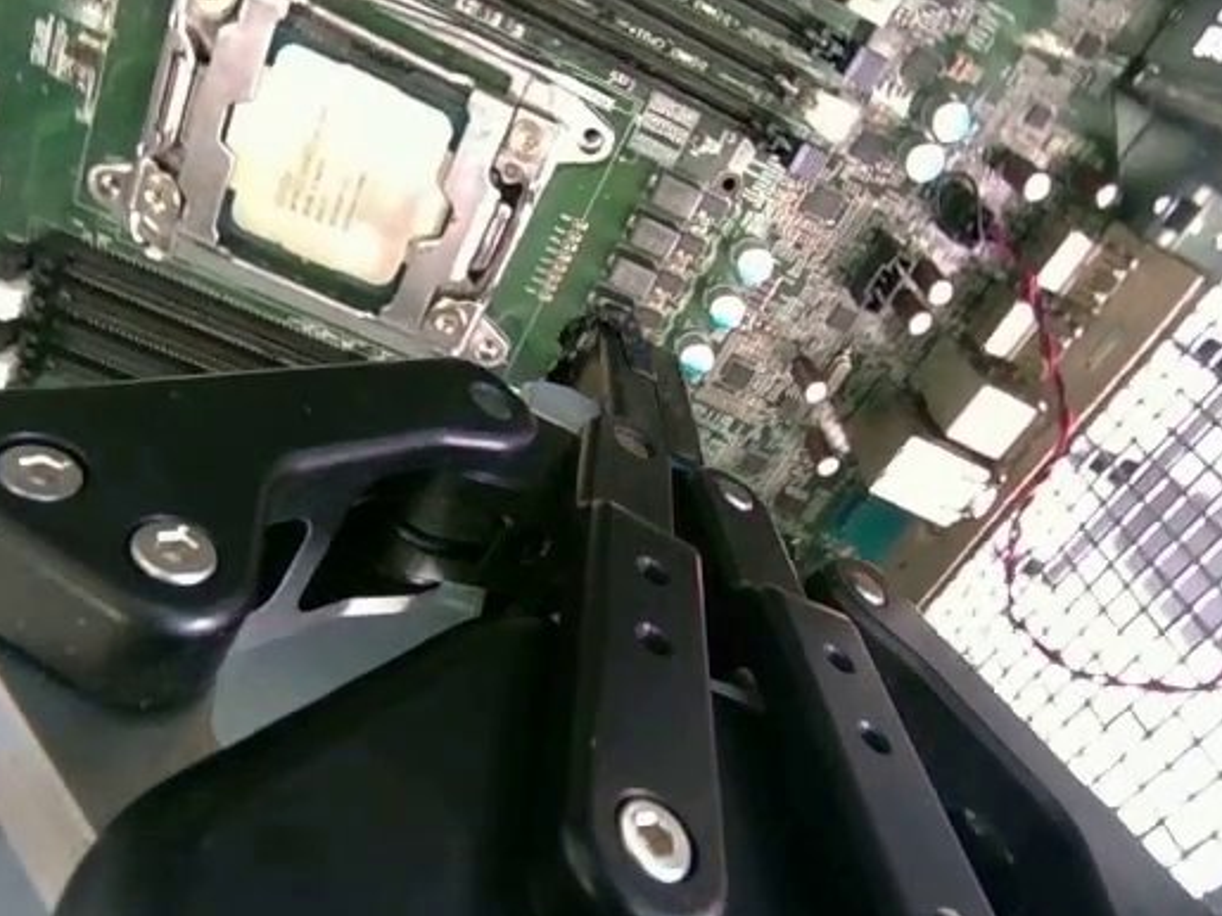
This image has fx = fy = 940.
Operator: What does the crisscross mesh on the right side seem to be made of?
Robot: Thin dark wire, probably metal
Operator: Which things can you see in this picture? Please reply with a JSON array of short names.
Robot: ["robot gripper", "green circuit board", "processor", "metal socket frame", "memory slots", "capacitors", "red wire", "wire mesh", "screws"]
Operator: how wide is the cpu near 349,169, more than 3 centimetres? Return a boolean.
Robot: True
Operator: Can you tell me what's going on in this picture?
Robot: A black mechanical gripper reaches over a green computer motherboard with an exposed processor, next to a twisted thin wire and a bright mesh grid.
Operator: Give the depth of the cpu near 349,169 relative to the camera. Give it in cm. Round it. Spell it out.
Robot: Twenty centimetres
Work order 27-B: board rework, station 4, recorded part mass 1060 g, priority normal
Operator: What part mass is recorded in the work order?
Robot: 1060 g
